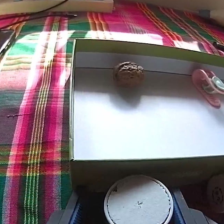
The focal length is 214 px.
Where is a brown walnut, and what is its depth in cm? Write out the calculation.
Location: (128, 73)
Endpoints: (113, 74), (144, 74)
Size in the image = 144 − 113 = 31 px
Actual size ≈ 2.9 cm
Depth = focal length × actual size / size in the image = 214 × 2.9 / 31 = 20.0 cm
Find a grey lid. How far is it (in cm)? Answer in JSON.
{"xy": [137, 210], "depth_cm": 9.9}
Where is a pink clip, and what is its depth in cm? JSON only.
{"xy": [209, 85], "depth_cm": 21.8}
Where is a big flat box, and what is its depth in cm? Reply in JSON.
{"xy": [175, 165], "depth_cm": 11.8}
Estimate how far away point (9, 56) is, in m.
0.219
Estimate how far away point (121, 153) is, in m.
0.155
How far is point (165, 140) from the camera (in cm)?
17.1
